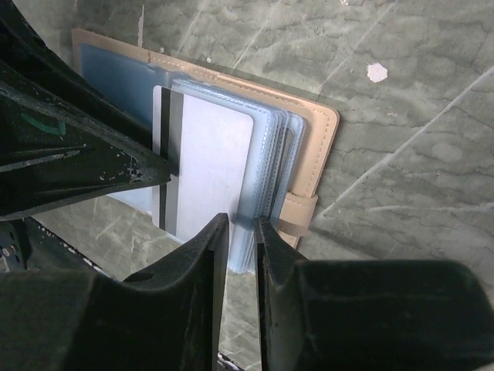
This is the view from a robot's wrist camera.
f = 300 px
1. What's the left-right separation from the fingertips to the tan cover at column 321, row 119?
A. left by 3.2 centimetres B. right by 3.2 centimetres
B
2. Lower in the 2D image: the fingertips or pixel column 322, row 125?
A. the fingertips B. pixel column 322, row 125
A
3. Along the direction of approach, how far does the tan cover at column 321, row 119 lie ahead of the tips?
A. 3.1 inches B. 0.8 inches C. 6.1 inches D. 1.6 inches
B
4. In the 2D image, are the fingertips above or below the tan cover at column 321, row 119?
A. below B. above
A
